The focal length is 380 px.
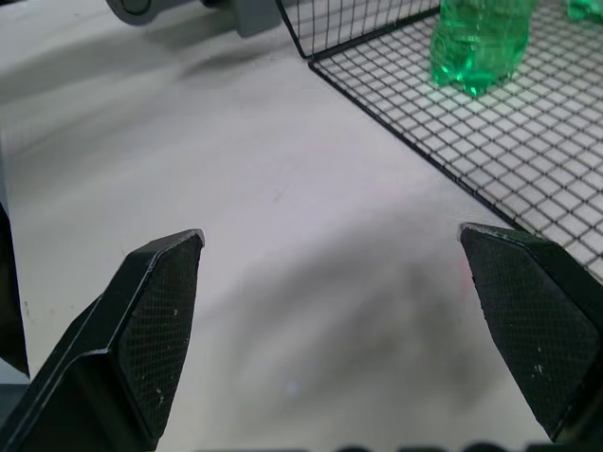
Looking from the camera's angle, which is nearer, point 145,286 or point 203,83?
point 145,286

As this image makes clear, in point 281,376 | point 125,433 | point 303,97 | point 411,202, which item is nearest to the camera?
point 125,433

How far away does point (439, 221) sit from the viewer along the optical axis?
19.5 cm

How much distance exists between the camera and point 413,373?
14.4cm

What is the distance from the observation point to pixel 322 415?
139 millimetres

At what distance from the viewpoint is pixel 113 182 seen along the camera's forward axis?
0.768ft

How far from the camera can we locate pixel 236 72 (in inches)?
12.02

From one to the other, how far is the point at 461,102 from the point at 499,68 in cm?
3.0

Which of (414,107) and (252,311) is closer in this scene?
(252,311)

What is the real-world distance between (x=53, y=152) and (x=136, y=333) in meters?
0.258

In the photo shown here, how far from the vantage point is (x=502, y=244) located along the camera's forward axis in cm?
8.3

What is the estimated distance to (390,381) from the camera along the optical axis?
14.4 cm

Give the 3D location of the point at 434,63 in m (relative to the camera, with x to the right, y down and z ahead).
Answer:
(0.091, -0.111, 0.255)

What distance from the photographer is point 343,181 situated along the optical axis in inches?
8.63

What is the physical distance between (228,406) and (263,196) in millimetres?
113

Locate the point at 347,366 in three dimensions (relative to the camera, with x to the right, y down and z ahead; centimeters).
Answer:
(1.8, 5.6, 15.0)

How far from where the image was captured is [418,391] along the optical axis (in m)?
0.140

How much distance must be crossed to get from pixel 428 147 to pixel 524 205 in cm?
6.5

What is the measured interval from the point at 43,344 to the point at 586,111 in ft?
1.116

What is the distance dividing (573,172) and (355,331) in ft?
0.523

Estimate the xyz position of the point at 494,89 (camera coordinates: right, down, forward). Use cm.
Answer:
(13.7, -9.7, 26.5)

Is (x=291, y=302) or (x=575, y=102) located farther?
(x=575, y=102)

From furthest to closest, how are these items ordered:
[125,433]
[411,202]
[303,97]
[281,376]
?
1. [303,97]
2. [411,202]
3. [281,376]
4. [125,433]
